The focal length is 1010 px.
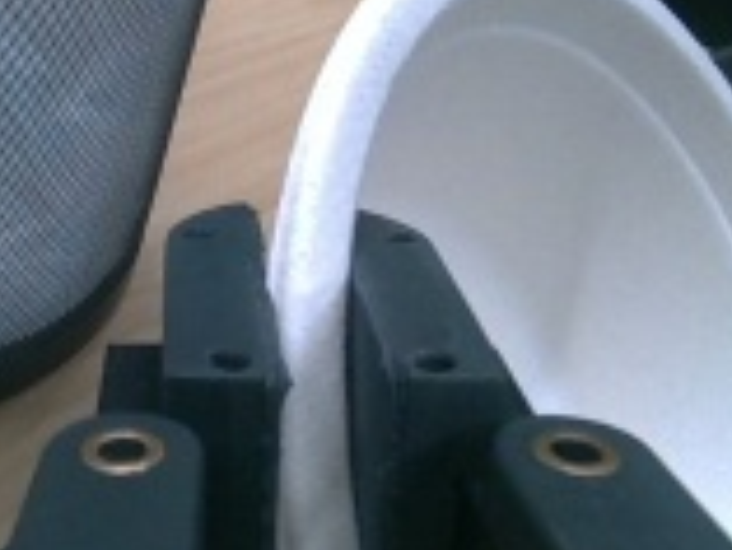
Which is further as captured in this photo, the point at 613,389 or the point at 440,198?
the point at 613,389

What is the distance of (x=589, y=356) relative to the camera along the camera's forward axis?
0.218m

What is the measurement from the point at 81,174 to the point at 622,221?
12.5 cm

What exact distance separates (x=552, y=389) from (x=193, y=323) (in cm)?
14.2

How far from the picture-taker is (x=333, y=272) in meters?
0.098

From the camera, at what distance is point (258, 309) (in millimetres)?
88

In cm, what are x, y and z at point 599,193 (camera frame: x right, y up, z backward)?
(4.5, 1.7, -21.2)

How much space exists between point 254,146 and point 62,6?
0.648 feet

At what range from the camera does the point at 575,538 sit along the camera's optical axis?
66mm

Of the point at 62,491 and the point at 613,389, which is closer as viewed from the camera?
the point at 62,491

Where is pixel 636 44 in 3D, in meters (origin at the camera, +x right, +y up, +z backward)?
(0.049, 0.043, -0.199)

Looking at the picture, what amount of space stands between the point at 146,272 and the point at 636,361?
169mm

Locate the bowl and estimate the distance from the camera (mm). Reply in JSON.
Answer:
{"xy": [599, 309], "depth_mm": 218}

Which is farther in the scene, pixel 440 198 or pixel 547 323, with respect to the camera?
pixel 547 323

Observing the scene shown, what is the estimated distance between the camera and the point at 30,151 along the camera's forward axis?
22.1 centimetres

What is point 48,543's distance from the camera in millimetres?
60

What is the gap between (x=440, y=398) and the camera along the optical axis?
7.9 cm

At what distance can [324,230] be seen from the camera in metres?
0.099
